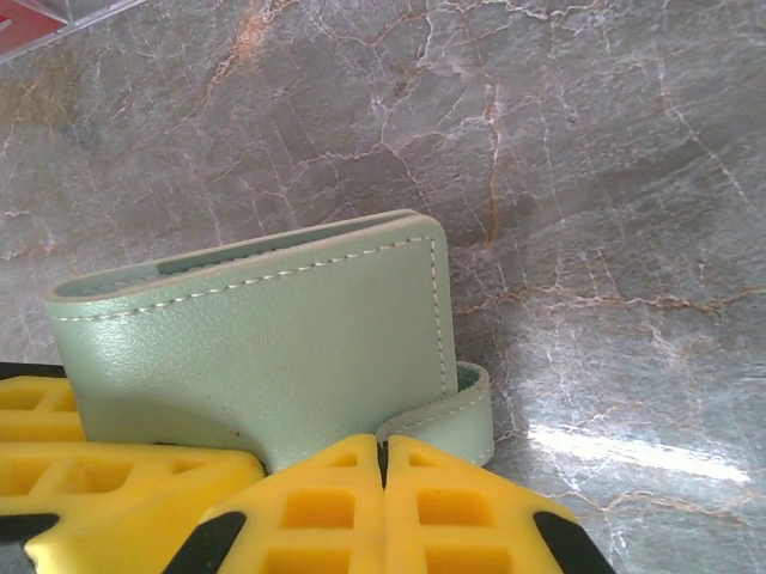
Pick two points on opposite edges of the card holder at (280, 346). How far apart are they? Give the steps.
True size: about 7.3 cm
Opposite edges: (79, 406), (453, 334)
Size in pixels = sqrt((453 - 79)^2 + (406 - 334)^2) = 381 px
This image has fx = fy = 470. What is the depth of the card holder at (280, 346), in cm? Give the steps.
Distance = focal length * true size / size in pixels = 470 * 7.3 / 381 = 9.0 cm
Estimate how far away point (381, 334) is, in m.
0.093
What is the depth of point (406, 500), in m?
0.066
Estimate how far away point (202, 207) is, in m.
0.175
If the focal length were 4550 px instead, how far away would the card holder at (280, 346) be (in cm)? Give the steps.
Distance = focal length * true size / size in pixels = 4550 * 7.3 / 381 = 87.2 cm
